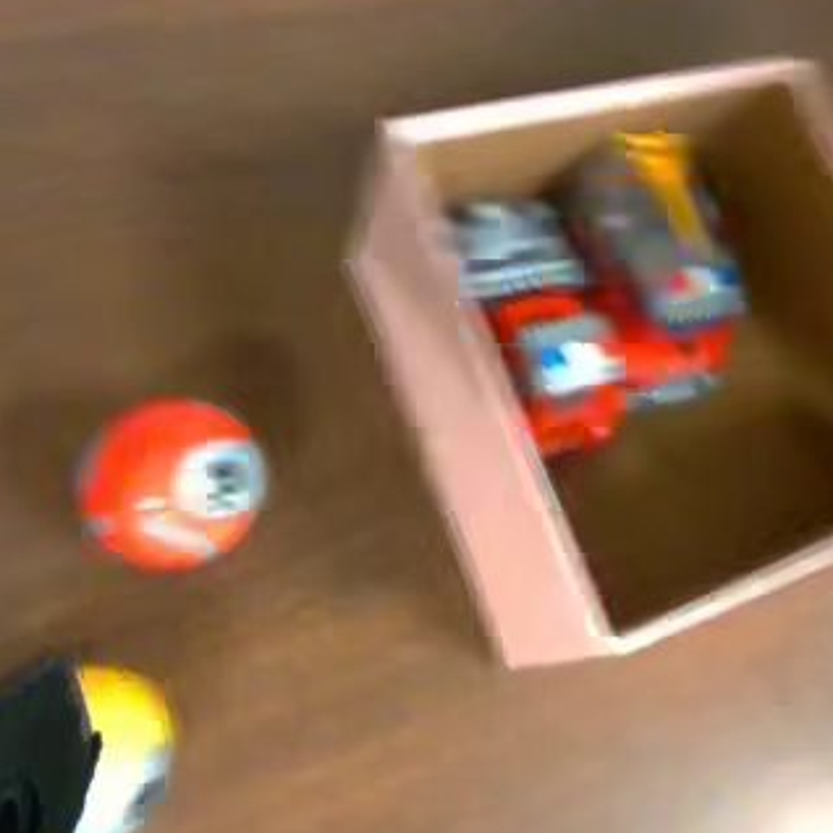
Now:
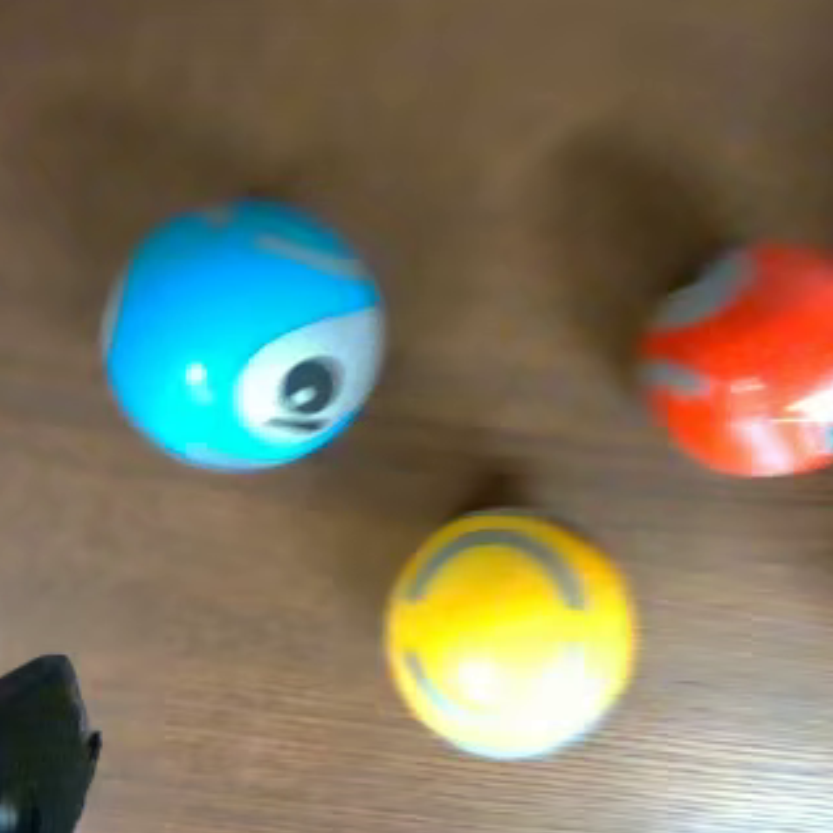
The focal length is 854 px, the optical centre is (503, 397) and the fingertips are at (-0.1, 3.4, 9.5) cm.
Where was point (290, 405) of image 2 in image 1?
out of view
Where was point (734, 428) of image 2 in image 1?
[146, 534]
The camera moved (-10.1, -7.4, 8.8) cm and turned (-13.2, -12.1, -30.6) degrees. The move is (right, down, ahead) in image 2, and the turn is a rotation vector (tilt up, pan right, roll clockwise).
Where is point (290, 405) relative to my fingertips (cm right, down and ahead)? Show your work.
Match in image 1: out of view, so can't triangulate
Depth: about 17.9 cm
Right of the camera = (x - centre x) * depth / focal length = (290 - 503) * 17.9 / 854 = -4.5 cm
Down from the camera = (y - centre y) * depth / focal length = (405 - 397) * 17.9 / 854 = 0.2 cm
From the fingertips = (right, down, depth) - fingertips = (-4.5, 0.2, 17.9) - (-0.1, 3.4, 9.5) = (-4.4, -3.2, 8.4) cm
Between the fingers? no
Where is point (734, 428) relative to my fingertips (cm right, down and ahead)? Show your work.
Match in image 1: (146, 534)
Lens distortion: small
Without the rotation = (146, 534) rotated by (13.2, 12.1, 30.6) degrees = (365, 197)
Shift in x = 365 - 734 = -369 px
Pixels from centre = 365 - 503 = -138 px
Depth = (focal length * move right - pixels from centre * move ahead) / shift = (854 * (-10.1) - (-138) * 8.8) / (-369) = (-8625.4 - (-1214.4)) / (-369) = -7411 / (-369) = 20.1 cm
Right of the camera = (x - centre x) * depth / focal length = (734 - 503) * 20.1 / 854 = 5.4 cm
Down from the camera = (y - centre y) * depth / focal length = (428 - 397) * 20.1 / 854 = 0.7 cm
From the fingertips = (right, down, depth) - fingertips = (5.4, 0.7, 20.1) - (-0.1, 3.4, 9.5) = (5.5, -2.7, 10.6) cm
Between the fingers? no
